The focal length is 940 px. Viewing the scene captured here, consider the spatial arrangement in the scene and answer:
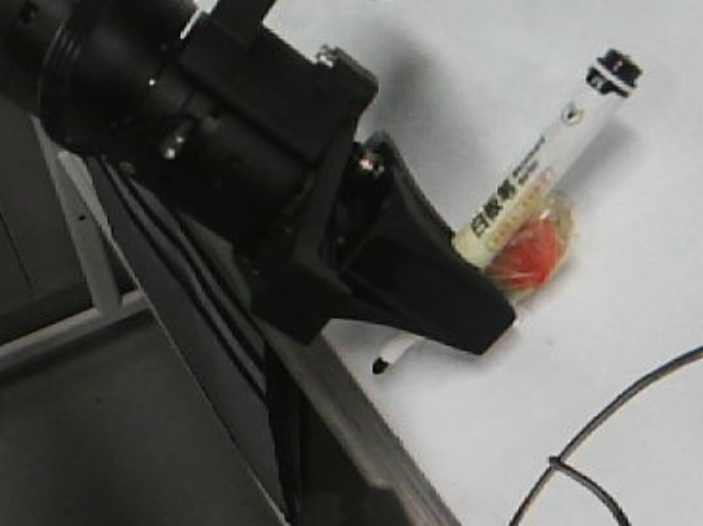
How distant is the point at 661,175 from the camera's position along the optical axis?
313 millimetres

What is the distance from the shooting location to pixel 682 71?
0.317 meters

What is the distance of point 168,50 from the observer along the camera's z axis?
0.894 feet

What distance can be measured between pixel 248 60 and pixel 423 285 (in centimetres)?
9.0

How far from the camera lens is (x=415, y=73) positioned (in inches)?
15.16

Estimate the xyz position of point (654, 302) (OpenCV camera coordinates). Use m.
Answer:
(0.098, 0.013, 0.305)

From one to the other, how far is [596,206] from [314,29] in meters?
0.166

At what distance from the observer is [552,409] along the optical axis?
31.6 centimetres

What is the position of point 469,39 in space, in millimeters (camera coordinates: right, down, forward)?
(46, -87, 372)

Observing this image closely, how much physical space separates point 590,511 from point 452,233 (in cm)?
11.0

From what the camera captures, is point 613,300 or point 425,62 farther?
point 425,62

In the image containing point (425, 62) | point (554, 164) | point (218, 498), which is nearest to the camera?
point (554, 164)

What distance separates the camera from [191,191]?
0.940 feet

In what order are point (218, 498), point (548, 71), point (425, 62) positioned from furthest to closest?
point (218, 498) → point (425, 62) → point (548, 71)

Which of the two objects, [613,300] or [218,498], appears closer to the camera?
[613,300]

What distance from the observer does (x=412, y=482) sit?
339 millimetres

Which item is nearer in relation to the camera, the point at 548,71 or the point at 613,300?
the point at 613,300

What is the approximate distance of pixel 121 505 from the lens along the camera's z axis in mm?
1279

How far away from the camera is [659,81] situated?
32.1 centimetres

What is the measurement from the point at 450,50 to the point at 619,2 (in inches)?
2.69

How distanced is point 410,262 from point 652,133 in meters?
0.094

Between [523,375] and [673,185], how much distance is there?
8.0 centimetres

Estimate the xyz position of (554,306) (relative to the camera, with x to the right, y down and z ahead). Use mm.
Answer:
(70, 15, 324)
